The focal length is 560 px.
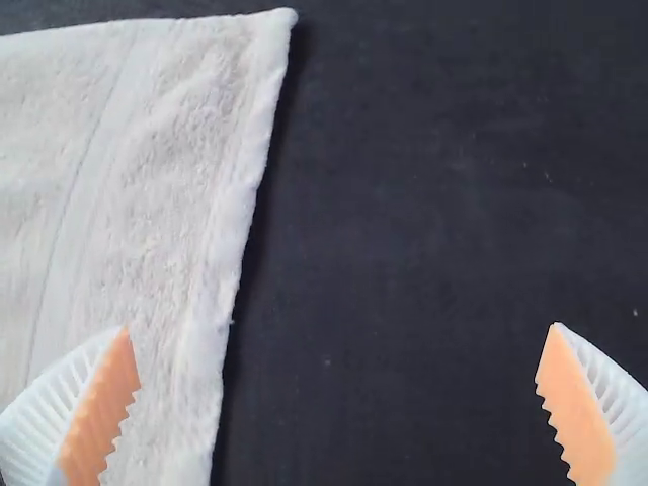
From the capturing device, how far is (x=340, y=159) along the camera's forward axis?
21.5cm

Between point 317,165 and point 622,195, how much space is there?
127 millimetres

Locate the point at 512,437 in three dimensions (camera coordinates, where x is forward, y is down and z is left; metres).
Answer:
(0.176, 0.064, -0.063)

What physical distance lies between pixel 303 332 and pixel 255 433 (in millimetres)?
40

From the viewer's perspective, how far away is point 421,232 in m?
0.20

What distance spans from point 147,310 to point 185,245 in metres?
0.03

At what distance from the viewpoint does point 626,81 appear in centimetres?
21.9

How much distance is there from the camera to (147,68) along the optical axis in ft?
0.78

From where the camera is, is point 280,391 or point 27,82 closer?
point 280,391

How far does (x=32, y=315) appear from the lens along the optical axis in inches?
7.86

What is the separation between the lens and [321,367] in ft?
0.62

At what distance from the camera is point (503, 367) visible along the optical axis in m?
0.18

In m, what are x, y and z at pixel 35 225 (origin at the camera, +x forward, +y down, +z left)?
(0.213, -0.013, 0.130)

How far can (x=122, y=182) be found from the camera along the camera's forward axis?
216mm

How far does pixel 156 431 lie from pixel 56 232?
0.10 m

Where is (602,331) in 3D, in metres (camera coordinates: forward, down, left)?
(0.185, 0.029, -0.102)

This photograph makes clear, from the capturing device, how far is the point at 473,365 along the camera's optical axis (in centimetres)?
18.6

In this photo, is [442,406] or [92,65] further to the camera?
[92,65]

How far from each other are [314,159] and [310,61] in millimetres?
51

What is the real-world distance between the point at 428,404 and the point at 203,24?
0.20m
